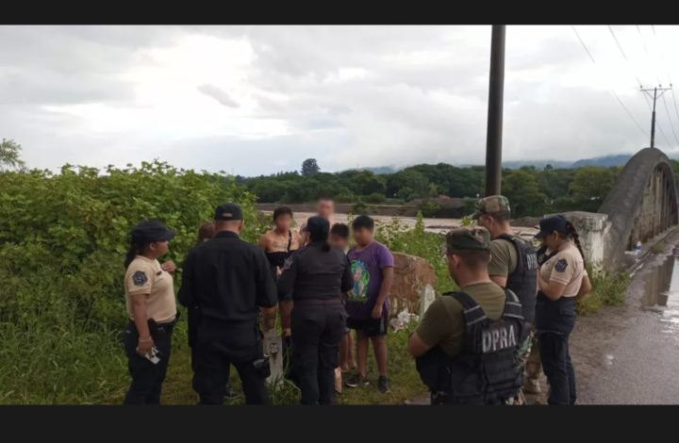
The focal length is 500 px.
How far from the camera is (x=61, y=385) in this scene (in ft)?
13.6

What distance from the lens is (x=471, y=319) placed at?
7.85 feet

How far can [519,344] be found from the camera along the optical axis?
102 inches

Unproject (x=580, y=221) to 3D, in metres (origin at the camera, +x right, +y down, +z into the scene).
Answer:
(4.23, -0.01, 8.73)

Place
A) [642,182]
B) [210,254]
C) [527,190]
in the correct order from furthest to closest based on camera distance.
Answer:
[527,190], [642,182], [210,254]

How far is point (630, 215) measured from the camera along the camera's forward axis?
11.7 meters

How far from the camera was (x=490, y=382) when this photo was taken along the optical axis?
2.51 metres

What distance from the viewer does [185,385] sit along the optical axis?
450 centimetres

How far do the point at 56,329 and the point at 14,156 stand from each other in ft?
17.2

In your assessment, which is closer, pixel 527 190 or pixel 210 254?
pixel 210 254

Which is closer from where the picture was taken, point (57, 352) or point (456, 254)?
point (456, 254)

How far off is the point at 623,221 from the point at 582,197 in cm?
1139

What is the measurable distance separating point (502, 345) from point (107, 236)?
4315 millimetres

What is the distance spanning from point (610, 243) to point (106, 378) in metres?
9.74

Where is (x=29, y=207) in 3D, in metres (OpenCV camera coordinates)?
(-3.29, -0.15, 5.27)

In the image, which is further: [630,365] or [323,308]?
[630,365]

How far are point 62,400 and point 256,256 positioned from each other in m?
2.11

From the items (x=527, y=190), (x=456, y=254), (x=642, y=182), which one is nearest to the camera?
(x=456, y=254)

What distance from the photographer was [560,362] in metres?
3.88

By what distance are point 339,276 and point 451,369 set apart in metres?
1.49

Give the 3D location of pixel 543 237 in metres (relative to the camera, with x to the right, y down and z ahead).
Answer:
(1.68, 0.14, 4.08)

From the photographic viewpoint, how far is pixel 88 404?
3.67 meters

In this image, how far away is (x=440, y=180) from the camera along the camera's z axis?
16.5m
